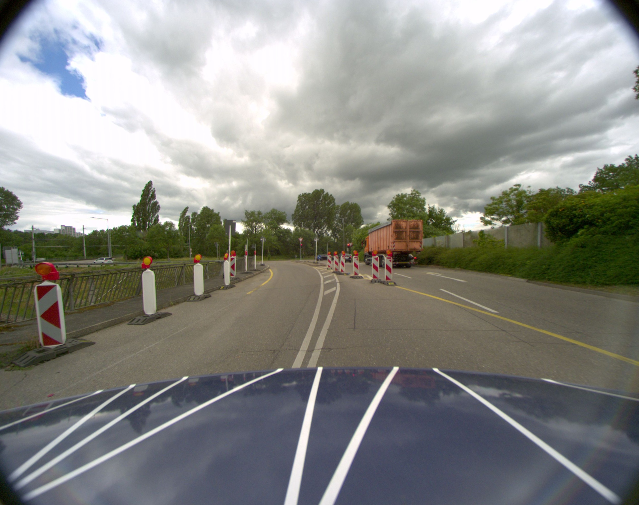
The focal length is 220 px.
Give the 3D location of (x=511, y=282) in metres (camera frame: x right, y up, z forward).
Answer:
(8.37, -1.22, 9.83)

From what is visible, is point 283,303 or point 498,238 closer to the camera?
point 283,303

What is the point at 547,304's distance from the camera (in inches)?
259

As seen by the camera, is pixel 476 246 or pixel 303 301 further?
pixel 476 246

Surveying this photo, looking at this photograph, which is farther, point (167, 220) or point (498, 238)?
point (167, 220)

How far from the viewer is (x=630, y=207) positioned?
749 centimetres

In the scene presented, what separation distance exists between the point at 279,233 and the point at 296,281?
195ft

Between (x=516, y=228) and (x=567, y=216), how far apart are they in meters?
2.46

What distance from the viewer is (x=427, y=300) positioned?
763 centimetres

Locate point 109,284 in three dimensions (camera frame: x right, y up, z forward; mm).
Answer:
(-6270, -880, 6651)

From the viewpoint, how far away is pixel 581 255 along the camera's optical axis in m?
7.71

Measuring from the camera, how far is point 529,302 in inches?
270

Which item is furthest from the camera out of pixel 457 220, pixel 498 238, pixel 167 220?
pixel 167 220

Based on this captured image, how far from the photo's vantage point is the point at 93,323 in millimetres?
5242

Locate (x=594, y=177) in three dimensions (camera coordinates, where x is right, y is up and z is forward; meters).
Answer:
(31.74, 9.01, 26.01)

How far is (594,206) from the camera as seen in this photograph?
883 cm

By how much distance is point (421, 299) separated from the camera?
7685mm

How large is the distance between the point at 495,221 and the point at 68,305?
1687 inches

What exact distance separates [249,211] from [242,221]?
3.91 meters

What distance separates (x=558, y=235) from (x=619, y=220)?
1763 millimetres

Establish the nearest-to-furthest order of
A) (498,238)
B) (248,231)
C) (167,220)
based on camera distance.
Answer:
(498,238) → (167,220) → (248,231)

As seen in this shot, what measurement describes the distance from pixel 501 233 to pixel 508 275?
4055mm

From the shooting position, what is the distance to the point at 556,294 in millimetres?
7729
